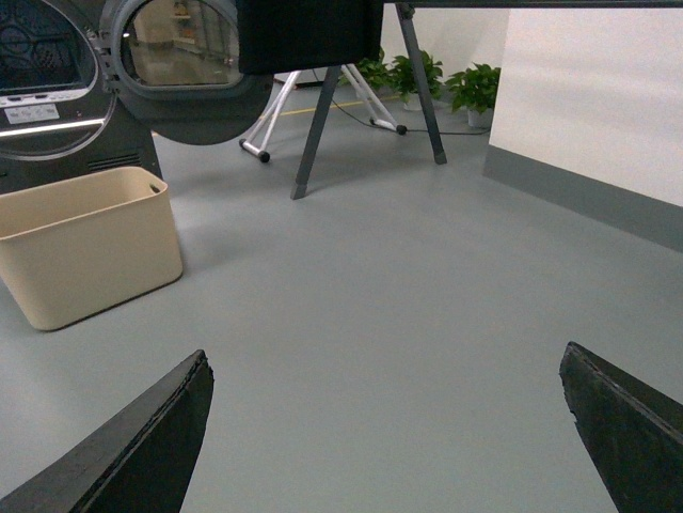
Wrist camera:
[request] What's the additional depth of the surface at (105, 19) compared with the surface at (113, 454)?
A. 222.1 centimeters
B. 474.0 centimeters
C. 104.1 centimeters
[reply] C
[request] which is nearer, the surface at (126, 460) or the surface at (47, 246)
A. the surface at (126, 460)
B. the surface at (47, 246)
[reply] A
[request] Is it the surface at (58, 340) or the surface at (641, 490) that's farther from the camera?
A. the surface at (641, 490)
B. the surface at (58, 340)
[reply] B
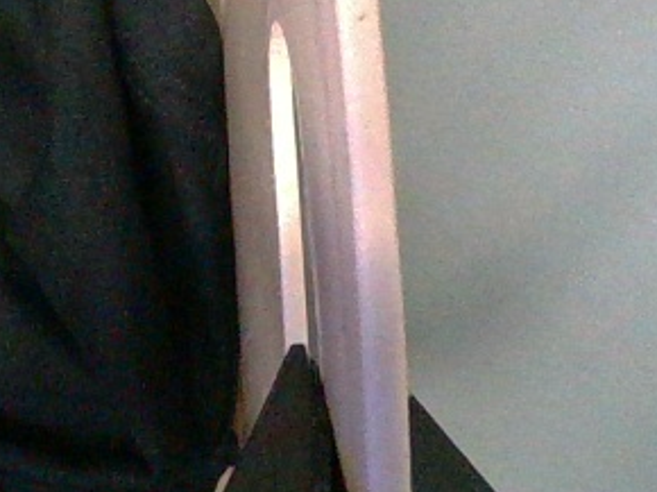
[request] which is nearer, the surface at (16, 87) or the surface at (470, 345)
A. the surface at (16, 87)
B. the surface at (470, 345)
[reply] A
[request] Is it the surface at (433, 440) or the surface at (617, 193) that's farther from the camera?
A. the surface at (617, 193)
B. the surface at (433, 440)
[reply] A
